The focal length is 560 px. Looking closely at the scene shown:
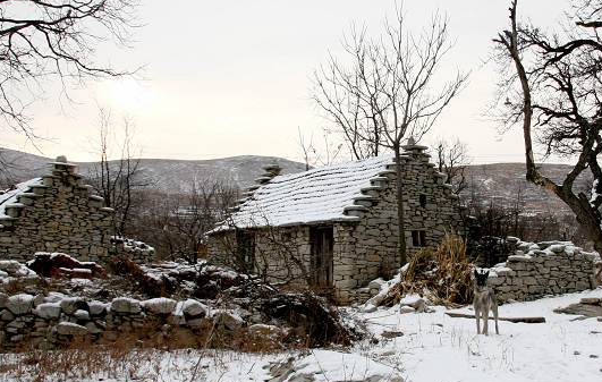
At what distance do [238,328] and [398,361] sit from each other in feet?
8.84

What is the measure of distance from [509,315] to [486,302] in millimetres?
3116

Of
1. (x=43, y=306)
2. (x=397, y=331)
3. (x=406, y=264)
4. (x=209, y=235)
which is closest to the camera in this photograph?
(x=43, y=306)

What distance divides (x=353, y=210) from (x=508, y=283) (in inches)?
203

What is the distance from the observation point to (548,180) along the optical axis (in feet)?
48.2

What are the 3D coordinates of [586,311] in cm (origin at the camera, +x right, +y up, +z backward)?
(635, -268, -1198)

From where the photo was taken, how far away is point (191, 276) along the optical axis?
12.1 metres

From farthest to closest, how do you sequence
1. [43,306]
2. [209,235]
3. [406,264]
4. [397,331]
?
[209,235], [406,264], [397,331], [43,306]

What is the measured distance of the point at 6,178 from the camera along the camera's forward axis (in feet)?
29.8

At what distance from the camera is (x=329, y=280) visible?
18486 millimetres

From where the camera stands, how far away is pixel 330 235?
1883 centimetres

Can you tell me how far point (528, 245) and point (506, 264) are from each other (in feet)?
6.79

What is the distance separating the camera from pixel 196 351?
849 cm

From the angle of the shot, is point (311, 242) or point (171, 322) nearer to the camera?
point (171, 322)

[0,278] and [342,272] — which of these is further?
[342,272]

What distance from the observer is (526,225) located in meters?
29.1

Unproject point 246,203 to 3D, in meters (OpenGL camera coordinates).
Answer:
(-2.32, -0.54, -24.42)

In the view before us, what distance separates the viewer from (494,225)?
67.0 feet

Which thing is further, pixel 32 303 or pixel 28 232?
pixel 28 232

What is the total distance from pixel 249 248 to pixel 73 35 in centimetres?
1276

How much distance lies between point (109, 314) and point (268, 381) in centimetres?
324

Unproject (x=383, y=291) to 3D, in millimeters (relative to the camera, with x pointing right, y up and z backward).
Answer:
(2324, -2818, -15460)

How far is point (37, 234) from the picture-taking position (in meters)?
18.6
